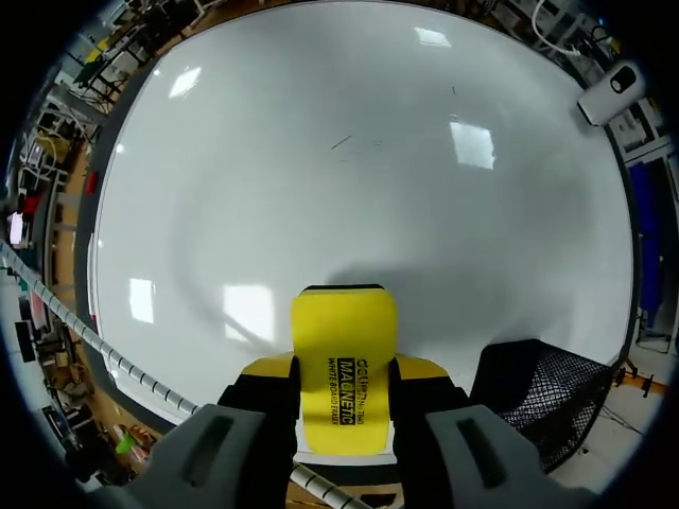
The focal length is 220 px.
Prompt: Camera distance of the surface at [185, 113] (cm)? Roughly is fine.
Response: 16 centimeters

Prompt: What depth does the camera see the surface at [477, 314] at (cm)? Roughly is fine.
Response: 14 centimeters

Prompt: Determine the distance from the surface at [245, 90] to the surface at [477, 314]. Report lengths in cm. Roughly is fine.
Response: 28 centimeters

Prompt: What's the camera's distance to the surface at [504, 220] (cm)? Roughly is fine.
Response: 14 centimeters

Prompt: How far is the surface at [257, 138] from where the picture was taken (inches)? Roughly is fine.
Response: 6 inches

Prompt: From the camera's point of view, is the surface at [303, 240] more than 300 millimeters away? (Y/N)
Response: N

